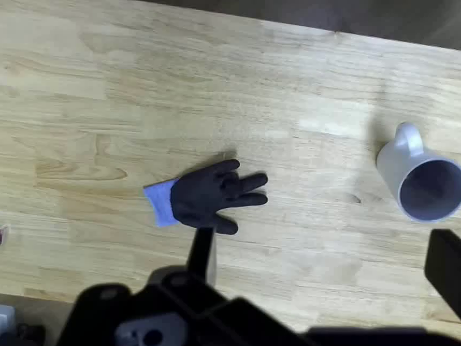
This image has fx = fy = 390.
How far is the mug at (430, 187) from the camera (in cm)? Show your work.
Actual size ~ 13.2 cm
Endpoints: (384, 146), (455, 210)
Size in the image = sqrt((455 - 384)**2 + (210 - 146)**2) = 96 px
Distance from the camera = focal length * actual size / size in the image = 390 * 13.2 / 96 = 53.6 cm
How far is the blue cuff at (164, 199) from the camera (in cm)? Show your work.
Actual size ~ 7.1 cm
Endpoints: (160, 183), (171, 224)
Size in the image = sqrt((171 - 160)**2 + (224 - 183)**2) = 42 px
Distance from the camera = focal length * actual size / size in the image = 390 * 7.1 / 42 = 65.9 cm
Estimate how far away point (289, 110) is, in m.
0.573
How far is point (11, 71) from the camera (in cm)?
56.5
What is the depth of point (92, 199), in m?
0.638
